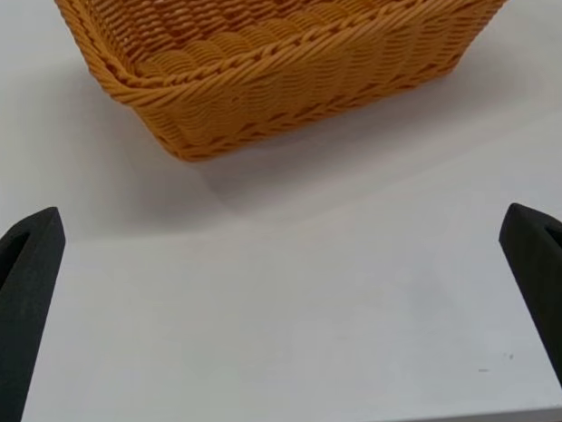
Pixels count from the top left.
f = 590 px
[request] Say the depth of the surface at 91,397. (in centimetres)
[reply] Approx. 28.4 centimetres
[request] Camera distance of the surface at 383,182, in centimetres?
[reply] Approx. 37.6 centimetres
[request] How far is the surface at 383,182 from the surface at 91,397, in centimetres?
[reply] Approx. 21.5 centimetres
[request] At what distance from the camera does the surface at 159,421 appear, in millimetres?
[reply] Approx. 274 millimetres
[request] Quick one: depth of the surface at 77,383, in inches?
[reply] Approx. 11.4 inches
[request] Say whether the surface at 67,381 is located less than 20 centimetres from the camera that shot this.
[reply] No
